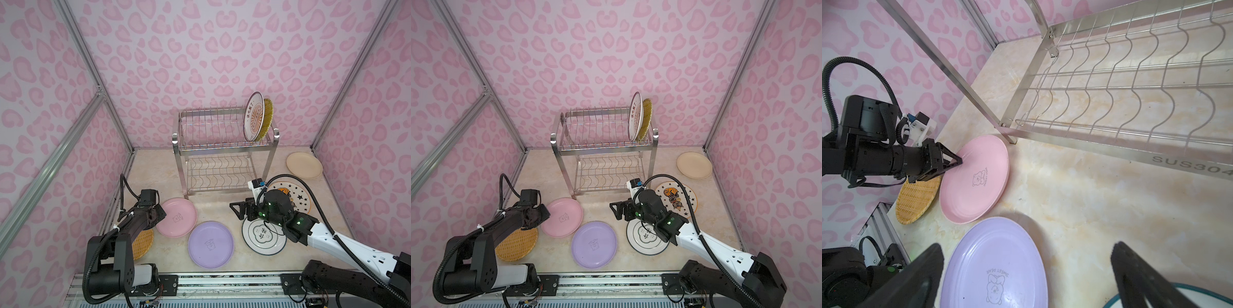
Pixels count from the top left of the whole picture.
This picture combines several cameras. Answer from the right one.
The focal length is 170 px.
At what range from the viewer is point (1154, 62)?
313 millimetres

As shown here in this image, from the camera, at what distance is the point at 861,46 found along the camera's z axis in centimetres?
47.9

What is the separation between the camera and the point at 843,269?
0.916 ft

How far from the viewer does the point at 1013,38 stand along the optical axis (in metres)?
0.691

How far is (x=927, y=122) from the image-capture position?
41.3cm

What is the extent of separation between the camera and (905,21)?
20.9 cm

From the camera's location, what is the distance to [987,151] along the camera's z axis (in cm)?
42.7

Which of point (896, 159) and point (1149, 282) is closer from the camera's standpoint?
point (1149, 282)

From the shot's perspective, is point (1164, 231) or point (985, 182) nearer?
point (1164, 231)

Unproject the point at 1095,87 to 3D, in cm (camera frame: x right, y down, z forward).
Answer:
(13.7, -12.5, 35.0)

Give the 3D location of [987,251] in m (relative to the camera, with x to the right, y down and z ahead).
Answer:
(-0.072, 0.164, 0.309)

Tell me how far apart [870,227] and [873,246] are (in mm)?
86

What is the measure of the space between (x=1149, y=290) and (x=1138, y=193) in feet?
0.701

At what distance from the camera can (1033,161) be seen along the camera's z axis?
356mm

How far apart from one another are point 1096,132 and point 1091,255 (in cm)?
18.8

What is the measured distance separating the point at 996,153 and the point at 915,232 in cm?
28.4

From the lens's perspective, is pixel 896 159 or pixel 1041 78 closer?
pixel 896 159
